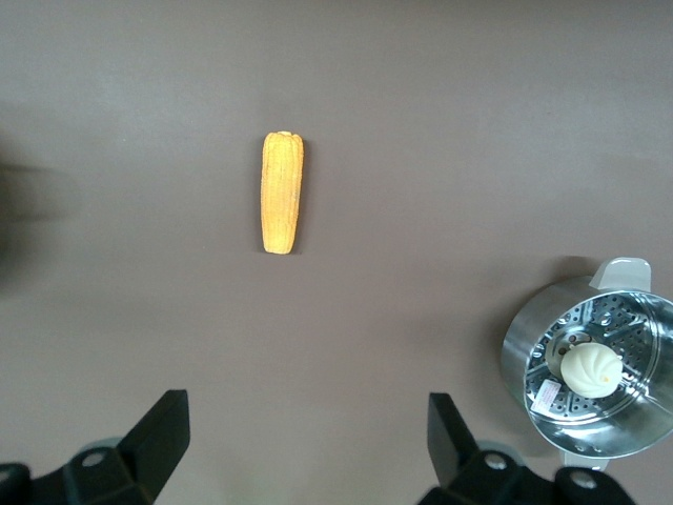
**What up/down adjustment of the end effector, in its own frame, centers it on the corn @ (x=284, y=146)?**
15.1 centimeters up.

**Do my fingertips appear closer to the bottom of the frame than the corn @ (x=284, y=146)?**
Yes.

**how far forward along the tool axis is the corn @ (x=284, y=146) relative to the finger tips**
35.6 centimeters.

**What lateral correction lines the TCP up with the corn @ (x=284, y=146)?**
5.3 centimeters to the left.

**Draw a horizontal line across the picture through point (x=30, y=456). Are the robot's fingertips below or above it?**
Above.

